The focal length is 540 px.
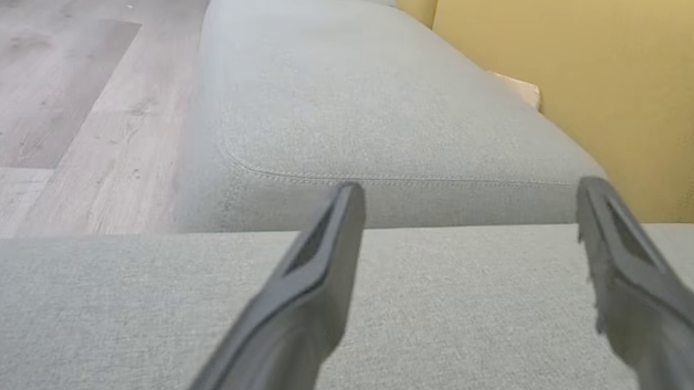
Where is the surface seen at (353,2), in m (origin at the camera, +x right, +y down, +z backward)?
(0.015, -0.499, -1.396)

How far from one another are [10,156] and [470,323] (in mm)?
1148

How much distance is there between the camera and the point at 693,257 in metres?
0.467

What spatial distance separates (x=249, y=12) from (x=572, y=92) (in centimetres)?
66.9

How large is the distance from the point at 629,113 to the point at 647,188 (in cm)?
12.3

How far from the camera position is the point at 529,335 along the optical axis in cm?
33.7

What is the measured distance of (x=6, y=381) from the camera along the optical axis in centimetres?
28.4

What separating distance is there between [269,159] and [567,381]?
0.405 metres

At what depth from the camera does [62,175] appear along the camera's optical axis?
3.844ft

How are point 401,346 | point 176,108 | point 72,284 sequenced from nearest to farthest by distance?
point 401,346 → point 72,284 → point 176,108

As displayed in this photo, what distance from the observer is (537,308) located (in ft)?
1.190

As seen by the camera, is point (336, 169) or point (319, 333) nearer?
point (319, 333)

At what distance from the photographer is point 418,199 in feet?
2.093

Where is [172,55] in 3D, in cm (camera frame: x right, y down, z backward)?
(-57.0, -47.0, -193.0)

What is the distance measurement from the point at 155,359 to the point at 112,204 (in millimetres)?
871

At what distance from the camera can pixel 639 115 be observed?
0.737 meters

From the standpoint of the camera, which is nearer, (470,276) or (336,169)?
(470,276)

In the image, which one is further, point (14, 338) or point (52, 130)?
point (52, 130)

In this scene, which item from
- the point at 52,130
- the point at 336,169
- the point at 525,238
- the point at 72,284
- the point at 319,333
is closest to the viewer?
the point at 319,333

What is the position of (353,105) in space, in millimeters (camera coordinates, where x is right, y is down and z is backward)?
(9, -118, -720)

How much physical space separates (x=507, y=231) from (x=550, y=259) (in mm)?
54

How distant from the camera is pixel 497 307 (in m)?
0.361

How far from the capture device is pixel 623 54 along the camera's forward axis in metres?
0.775
